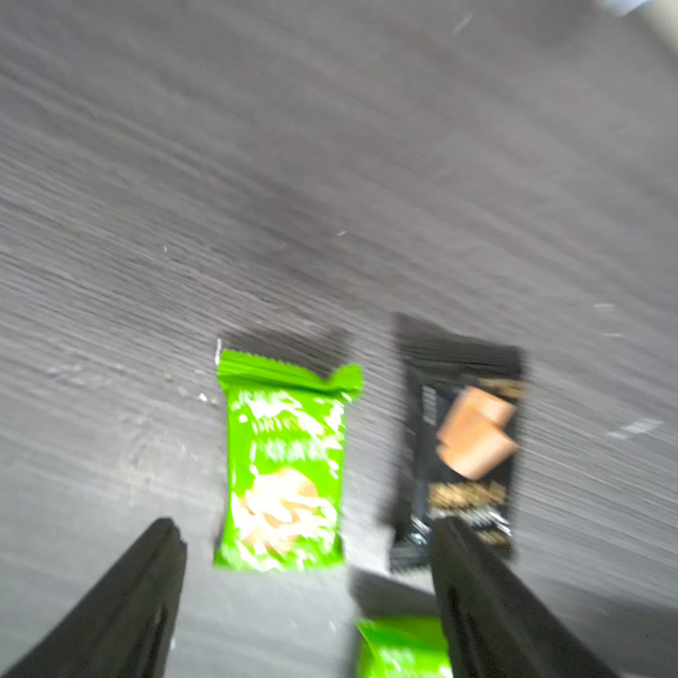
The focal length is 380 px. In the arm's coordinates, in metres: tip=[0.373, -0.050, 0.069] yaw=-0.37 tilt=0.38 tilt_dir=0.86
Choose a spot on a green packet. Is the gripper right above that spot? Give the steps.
Green packet: at (284, 408)
Going straight down, the gripper lands at: (279, 461)
Offset right in the image ≈ 0.001 m
Offset up in the image ≈ 0.019 m
Image right, in the arm's axes = (cos(yaw), sin(yaw)) = (cos(-0.37), sin(-0.37)) = (0.932, -0.362)
Image up, in the arm's axes = (-sin(yaw), cos(yaw)) = (0.362, 0.932)
Move = offset right × image right + offset up × image up = 0.001 × (0.932, -0.362) + 0.019 × (0.362, 0.932) = (0.008, 0.017) m
Target = tip + move = (0.373, -0.050) + (0.008, 0.017) = (0.381, -0.033) m
Distance to move = √(0.008² + 0.017²) = 0.019 m
Lined up (within 0.02 m)? 0.019 < 0.02, so yes
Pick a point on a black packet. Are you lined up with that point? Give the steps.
Black packet: at (453, 363)
Going straight down, the gripper lands at: (279, 461)
Offset right in the image ≈ 0.069 m
Offset up in the image ≈ 0.031 m
Image right, in the arm's axes = (cos(yaw), sin(yaw)) = (cos(-0.37), sin(-0.37)) = (0.932, -0.362)
Image up, in the arm's axes = (-sin(yaw), cos(yaw)) = (0.362, 0.932)
Move = offset right × image right + offset up × image up = 0.069 × (0.932, -0.362) + 0.031 × (0.362, 0.932) = (0.076, 0.004) m
Target = tip + move = (0.373, -0.050) + (0.076, 0.004) = (0.449, -0.046) m
Distance to move = √(0.076² + 0.004²) = 0.076 m
Lined up (within 0.02 m)? 0.076 ≥ 0.02, so no
